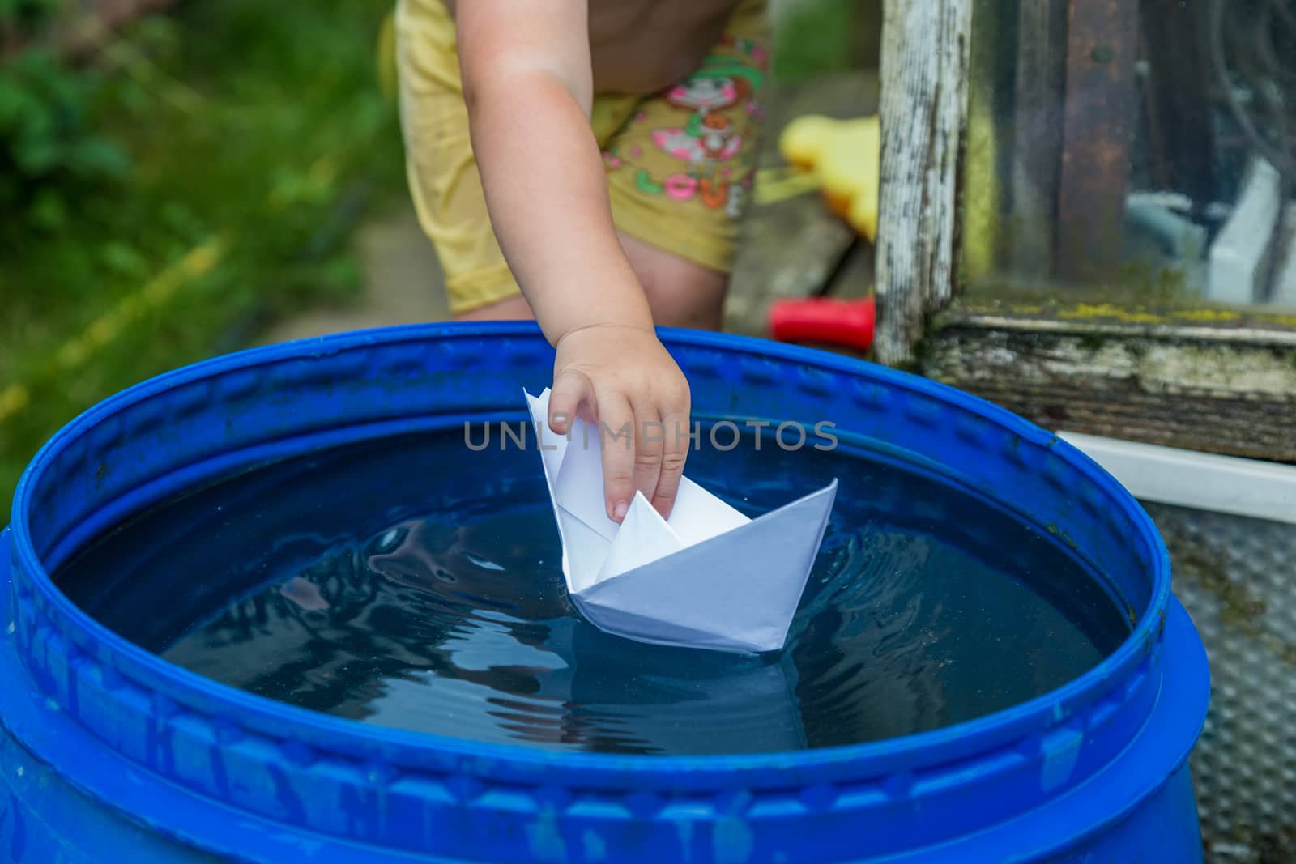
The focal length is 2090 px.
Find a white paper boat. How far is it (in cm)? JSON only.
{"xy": [677, 555], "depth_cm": 93.1}
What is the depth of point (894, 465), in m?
1.18
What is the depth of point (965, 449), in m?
1.12
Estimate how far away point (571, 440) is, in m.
1.02
